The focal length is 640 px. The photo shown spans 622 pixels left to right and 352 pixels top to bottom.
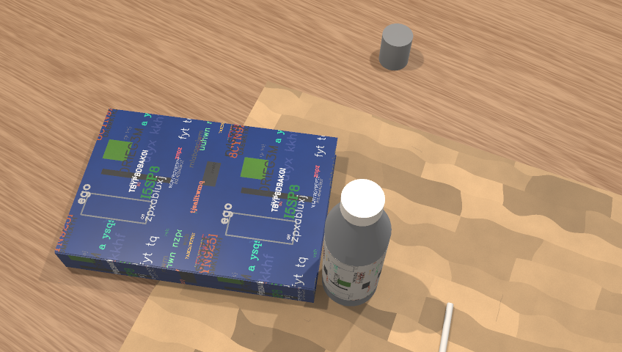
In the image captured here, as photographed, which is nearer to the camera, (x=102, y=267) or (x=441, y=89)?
(x=102, y=267)

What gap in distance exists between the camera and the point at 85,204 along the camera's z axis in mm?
566

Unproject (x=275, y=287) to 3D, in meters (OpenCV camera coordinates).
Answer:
(-0.030, 0.093, 0.535)

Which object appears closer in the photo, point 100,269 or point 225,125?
point 100,269

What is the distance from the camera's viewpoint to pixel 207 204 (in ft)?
1.858

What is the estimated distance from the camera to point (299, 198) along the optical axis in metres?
0.570

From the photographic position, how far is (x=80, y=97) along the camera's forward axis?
26.24 inches

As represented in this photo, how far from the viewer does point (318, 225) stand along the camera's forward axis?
55.7 cm

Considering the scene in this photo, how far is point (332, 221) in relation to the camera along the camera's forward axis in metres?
0.463

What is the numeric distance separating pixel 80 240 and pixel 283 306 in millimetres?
183

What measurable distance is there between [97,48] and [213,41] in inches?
4.93

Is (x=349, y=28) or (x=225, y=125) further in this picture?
(x=349, y=28)

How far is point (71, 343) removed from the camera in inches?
21.14

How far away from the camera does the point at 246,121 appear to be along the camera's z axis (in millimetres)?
650

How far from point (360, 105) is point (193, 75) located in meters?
0.180

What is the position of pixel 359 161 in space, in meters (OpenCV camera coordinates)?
(0.048, -0.014, 0.627)

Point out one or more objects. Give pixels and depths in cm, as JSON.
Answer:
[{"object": "book", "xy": [202, 204], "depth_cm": 56.6}, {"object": "cylinder", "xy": [395, 46], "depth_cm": 65.5}]

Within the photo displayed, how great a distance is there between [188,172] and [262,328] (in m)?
0.155
